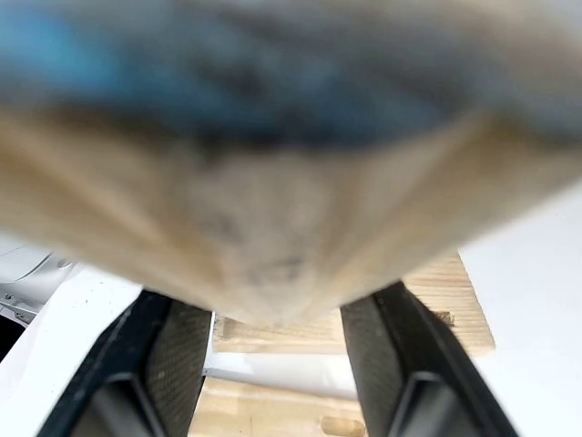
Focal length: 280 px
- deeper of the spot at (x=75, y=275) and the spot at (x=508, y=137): the spot at (x=75, y=275)
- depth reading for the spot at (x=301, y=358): 20.6 cm
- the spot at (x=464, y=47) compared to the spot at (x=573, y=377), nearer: the spot at (x=464, y=47)
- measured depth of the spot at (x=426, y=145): 8.0 cm
